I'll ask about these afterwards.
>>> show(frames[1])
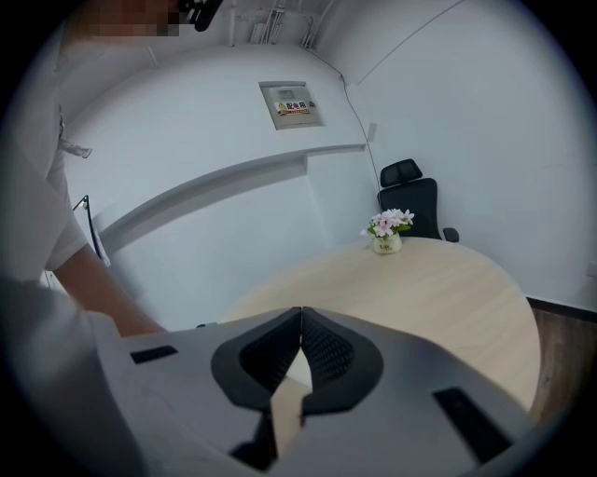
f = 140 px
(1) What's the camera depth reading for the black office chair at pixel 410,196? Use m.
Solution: 0.957 meters
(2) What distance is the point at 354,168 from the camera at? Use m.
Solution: 1.185 meters
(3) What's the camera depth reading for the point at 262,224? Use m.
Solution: 1.032 meters
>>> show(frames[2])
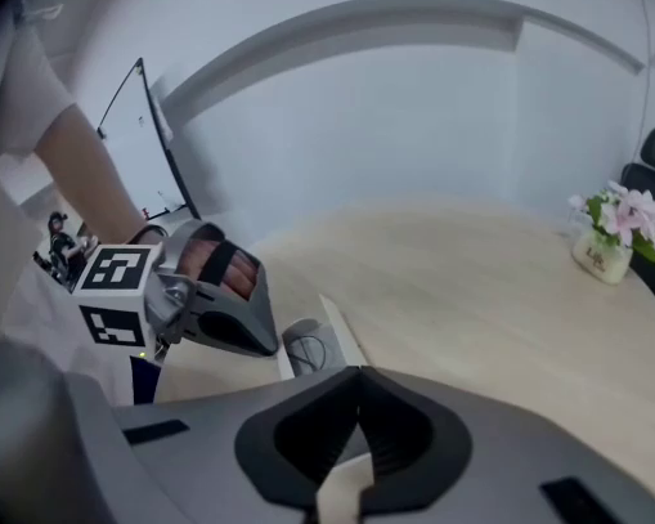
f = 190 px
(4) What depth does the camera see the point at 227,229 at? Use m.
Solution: 1.332 meters
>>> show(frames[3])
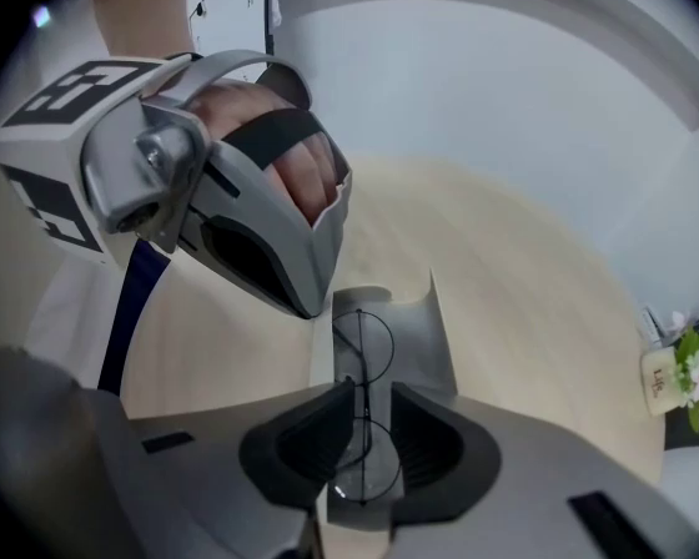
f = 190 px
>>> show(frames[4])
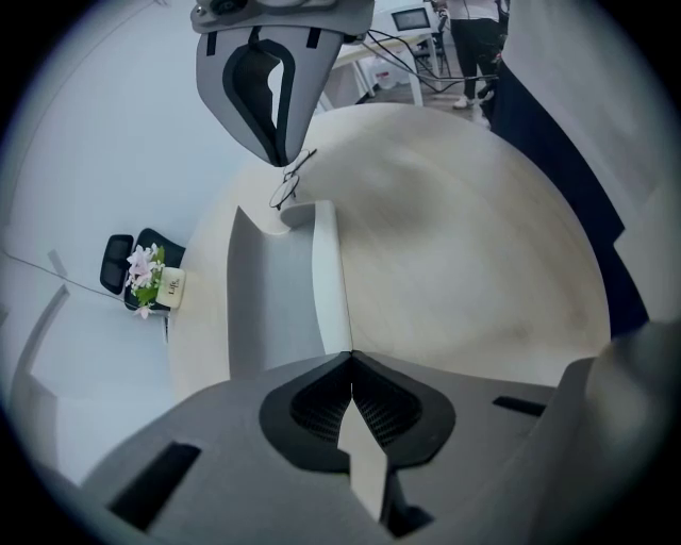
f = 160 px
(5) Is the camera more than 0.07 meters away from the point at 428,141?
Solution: yes
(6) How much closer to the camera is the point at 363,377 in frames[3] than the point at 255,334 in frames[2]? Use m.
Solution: 0.061 meters
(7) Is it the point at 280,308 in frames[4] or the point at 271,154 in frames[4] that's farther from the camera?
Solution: the point at 280,308 in frames[4]
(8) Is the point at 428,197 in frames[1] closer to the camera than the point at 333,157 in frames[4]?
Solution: no
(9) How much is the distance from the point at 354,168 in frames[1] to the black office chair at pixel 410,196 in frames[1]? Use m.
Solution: 0.555 meters
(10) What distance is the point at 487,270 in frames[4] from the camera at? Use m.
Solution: 0.089 meters
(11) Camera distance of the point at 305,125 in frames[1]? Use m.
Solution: 1.018 meters
